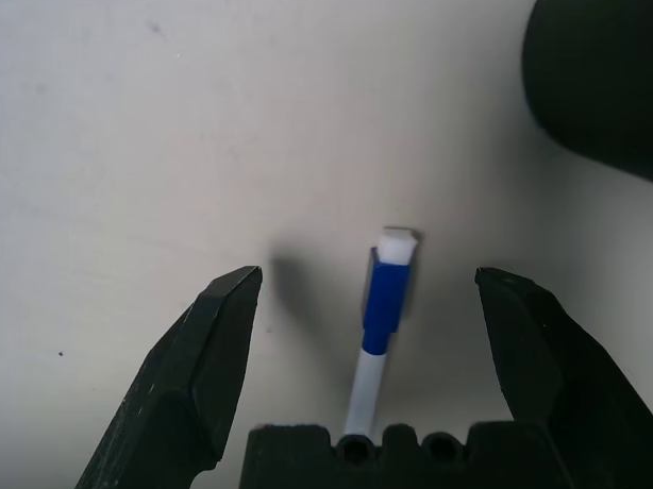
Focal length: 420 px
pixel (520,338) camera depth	9.3 cm
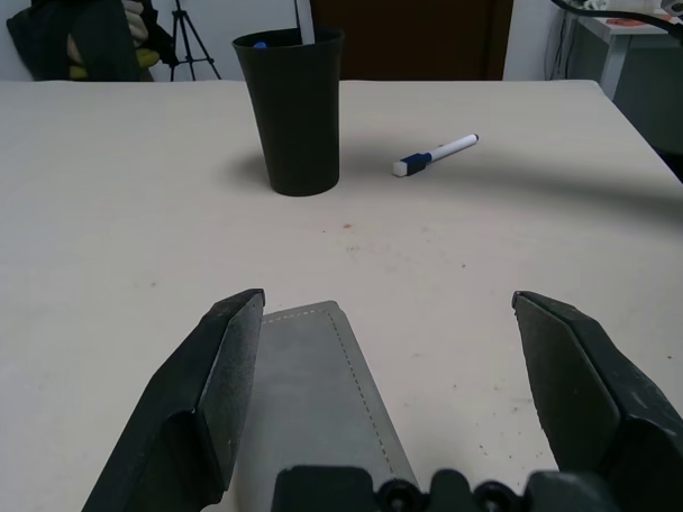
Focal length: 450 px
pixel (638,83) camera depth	145.0 cm
